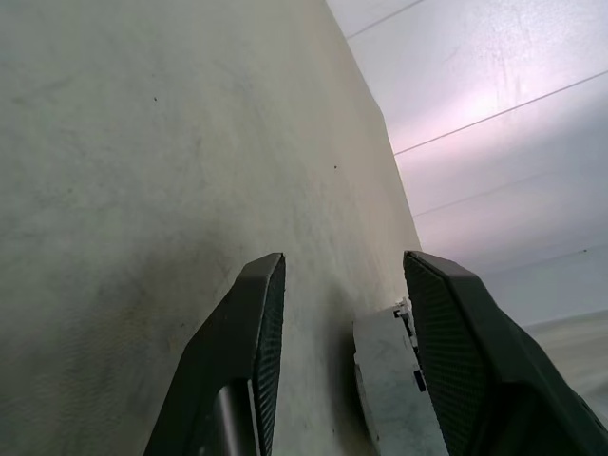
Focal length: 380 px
[INFO] the surface at (433, 282) to the surface at (111, 411) dist (cm): 7
[INFO] the surface at (433, 282) camera distance (cm): 8
[INFO] the surface at (82, 132) camera distance (cm): 9
[INFO] sensor-to-surface at (111, 411) distance (cm): 7
[INFO] the surface at (535, 361) observed depth (cm): 6
[INFO] depth of the surface at (142, 284) (cm): 9
[INFO] the surface at (168, 98)-the surface at (199, 91) closer to camera: surface at (168, 98)
